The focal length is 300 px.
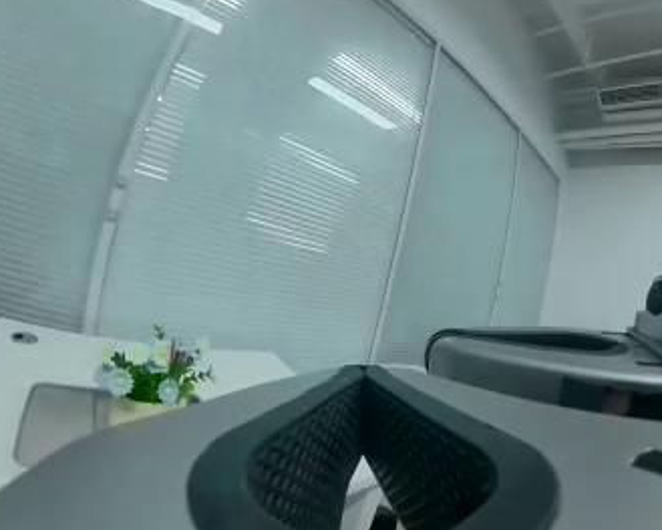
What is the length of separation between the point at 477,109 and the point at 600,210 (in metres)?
1.88

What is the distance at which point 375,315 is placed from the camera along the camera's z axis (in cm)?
139.4

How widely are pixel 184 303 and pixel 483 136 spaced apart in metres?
1.88

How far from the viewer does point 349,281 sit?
4.212ft

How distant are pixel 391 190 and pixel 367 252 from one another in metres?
0.31

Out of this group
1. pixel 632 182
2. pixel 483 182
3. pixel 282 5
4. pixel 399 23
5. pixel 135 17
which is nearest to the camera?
pixel 135 17

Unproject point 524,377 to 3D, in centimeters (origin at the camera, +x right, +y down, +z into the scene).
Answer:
(7.1, 4.5, 10.0)

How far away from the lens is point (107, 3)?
61.6 cm

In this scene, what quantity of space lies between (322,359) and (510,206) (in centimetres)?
169.9

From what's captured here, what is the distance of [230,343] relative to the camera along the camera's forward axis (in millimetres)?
1062

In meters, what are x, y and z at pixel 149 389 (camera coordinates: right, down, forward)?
(-0.270, 0.192, 0.420)

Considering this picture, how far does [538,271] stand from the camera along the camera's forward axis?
2.40m

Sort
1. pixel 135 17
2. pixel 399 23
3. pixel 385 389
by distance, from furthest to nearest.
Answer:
1. pixel 399 23
2. pixel 135 17
3. pixel 385 389

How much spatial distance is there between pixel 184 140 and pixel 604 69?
11.602 feet

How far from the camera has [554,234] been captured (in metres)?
2.56

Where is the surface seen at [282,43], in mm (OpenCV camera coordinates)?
(-198, -814, 948)

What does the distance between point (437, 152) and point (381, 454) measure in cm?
159.6

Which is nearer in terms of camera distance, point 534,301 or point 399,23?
point 399,23

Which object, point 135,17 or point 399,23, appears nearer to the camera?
point 135,17

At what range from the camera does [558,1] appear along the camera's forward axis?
4.692 ft

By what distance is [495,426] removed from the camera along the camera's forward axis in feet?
0.22

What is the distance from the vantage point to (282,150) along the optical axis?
1.04 meters

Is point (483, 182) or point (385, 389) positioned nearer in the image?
point (385, 389)
